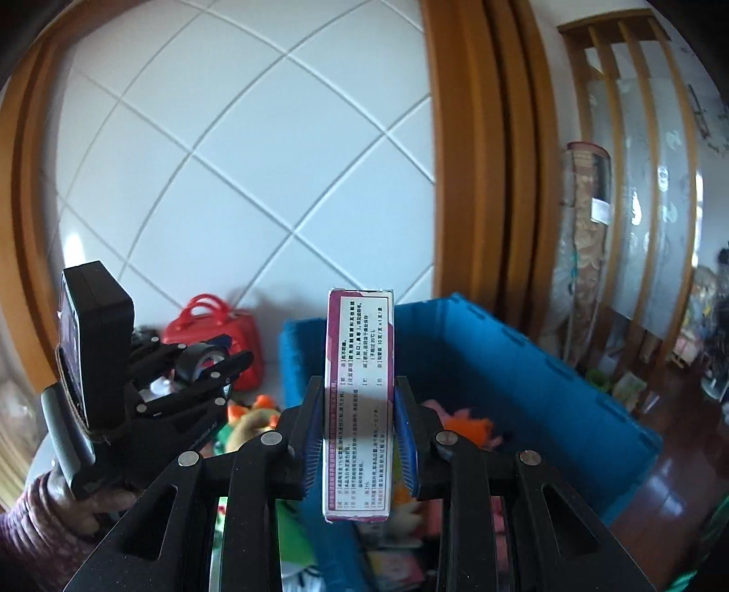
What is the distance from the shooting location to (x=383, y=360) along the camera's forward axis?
120 mm

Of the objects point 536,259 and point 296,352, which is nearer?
point 296,352

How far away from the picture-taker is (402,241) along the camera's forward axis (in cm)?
89.2

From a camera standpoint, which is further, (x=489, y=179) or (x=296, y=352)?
(x=489, y=179)

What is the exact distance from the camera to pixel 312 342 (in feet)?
1.925

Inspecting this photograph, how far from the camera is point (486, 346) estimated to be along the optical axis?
53.2 cm

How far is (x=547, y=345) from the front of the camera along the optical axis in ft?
3.309

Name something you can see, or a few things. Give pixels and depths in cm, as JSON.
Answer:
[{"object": "medicine box", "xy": [359, 387], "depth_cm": 11.7}]

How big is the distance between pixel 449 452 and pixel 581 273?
123.3cm

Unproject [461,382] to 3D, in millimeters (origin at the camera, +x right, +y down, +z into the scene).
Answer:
(241, 169, 616)

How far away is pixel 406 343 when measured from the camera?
2.152ft

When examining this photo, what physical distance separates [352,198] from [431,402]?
2.016 ft

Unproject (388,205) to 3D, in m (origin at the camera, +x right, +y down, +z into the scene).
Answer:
(0.091, -0.331, 0.836)

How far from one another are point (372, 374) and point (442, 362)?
0.610 metres

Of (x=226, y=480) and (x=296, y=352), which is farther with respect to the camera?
(x=296, y=352)

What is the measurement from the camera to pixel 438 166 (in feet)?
2.376

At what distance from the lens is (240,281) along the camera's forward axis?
83.1 cm

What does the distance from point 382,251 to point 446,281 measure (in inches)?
8.86
